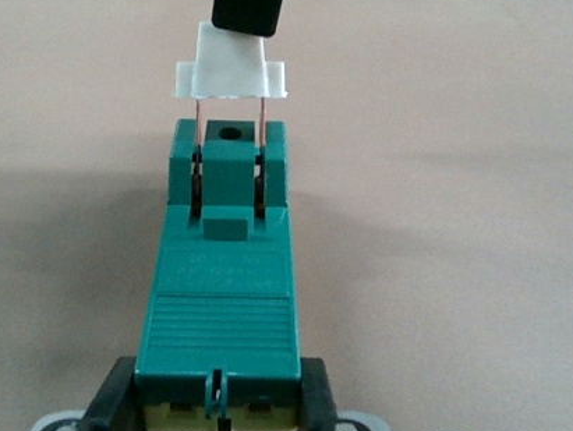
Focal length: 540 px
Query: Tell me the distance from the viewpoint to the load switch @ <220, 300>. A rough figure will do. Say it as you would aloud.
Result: one hundred fifty-five millimetres
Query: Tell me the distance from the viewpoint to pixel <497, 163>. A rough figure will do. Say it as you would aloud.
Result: two hundred eighty-one millimetres
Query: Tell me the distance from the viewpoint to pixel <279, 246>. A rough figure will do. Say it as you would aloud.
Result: one hundred seventy-four millimetres
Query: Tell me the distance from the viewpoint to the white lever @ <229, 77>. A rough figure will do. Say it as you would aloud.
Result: one hundred ninety-three millimetres
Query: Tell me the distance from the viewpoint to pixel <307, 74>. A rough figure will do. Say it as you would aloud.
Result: three hundred fifty-one millimetres
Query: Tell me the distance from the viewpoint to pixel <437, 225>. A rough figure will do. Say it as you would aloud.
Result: two hundred thirty-nine millimetres
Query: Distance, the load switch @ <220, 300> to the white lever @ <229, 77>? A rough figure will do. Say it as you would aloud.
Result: eighty-three millimetres
